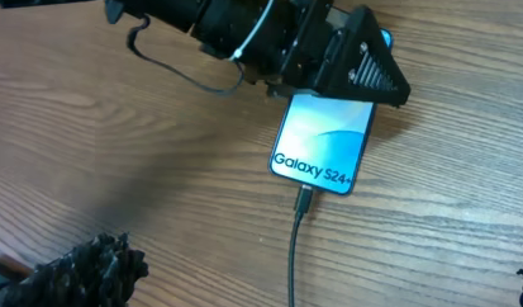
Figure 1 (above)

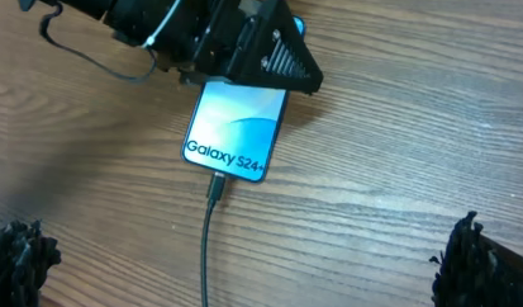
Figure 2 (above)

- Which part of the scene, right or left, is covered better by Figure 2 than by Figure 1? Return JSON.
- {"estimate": "right"}
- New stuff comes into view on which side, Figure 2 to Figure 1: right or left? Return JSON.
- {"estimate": "left"}
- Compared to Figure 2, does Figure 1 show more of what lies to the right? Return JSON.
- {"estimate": "no"}
